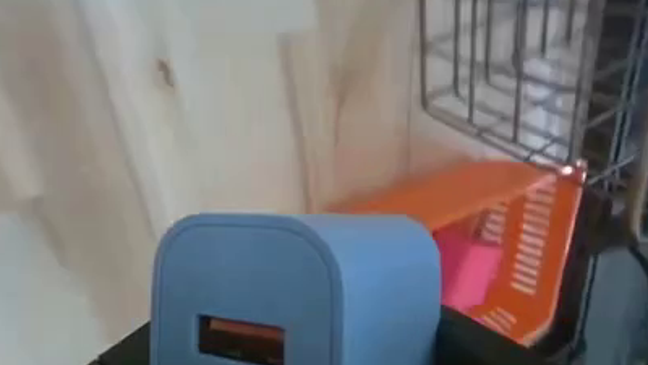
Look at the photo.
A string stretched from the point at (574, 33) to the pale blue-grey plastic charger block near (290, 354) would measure 35.3 cm.
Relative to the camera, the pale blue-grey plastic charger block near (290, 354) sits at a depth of 6.5 cm.
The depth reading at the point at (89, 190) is 19.2 cm.
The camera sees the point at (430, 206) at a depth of 26.9 cm.
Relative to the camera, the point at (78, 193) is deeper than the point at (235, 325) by 12.2 cm.
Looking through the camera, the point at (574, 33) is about 35.9 cm away.
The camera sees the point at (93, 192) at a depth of 19.3 cm.
